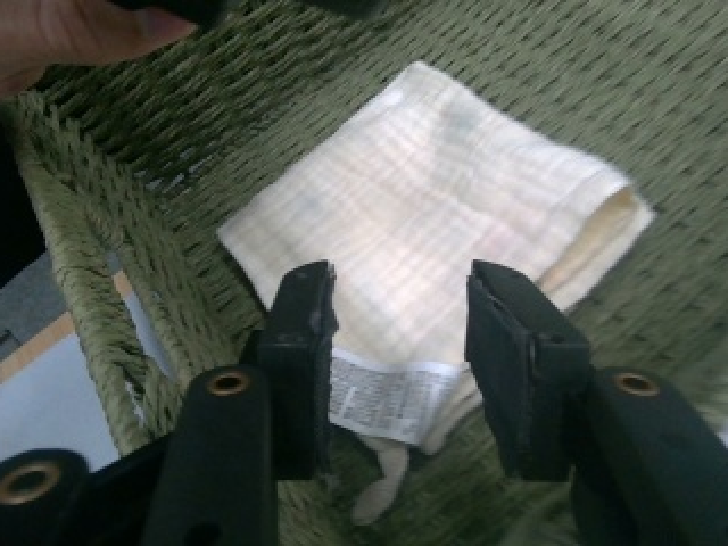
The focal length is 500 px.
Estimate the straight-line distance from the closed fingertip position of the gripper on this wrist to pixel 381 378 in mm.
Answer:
84

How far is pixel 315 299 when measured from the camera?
3.45 inches

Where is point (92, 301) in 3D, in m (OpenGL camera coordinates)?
(-0.067, -0.007, -0.120)

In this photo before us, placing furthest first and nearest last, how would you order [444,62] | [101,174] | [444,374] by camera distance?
[444,62], [101,174], [444,374]

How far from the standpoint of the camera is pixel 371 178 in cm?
23.1

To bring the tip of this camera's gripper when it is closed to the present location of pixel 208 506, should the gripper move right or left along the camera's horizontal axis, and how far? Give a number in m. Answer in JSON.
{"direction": "left", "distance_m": 0.023}

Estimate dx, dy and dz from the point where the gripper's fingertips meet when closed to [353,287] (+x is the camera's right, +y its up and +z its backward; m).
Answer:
(-0.012, 0.000, -0.097)

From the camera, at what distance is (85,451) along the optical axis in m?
0.242

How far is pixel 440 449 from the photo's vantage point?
192mm

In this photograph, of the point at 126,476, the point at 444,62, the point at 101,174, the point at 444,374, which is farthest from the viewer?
the point at 444,62

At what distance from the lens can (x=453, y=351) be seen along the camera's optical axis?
0.609 feet

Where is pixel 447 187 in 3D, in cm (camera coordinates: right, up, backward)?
(3.7, 3.8, -21.9)

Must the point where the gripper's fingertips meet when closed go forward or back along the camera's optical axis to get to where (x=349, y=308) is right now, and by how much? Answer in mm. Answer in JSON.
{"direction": "forward", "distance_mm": 93}

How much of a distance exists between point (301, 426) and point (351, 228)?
0.153 meters

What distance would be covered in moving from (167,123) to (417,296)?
0.172 m

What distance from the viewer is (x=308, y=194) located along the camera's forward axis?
0.762 ft

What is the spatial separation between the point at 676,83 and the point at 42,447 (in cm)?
36.7

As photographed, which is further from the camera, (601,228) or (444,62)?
(444,62)

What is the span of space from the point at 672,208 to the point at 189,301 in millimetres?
213

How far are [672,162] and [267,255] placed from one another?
18.6cm

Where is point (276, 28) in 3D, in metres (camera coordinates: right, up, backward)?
(-0.048, 0.135, -0.270)

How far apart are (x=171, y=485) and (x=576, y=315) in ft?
0.604

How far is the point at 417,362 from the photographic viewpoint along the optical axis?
0.612ft

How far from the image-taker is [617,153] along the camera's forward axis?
231 mm

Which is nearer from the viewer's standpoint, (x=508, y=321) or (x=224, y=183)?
(x=508, y=321)

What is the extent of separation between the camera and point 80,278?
0.404 feet

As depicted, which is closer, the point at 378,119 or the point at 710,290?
the point at 710,290
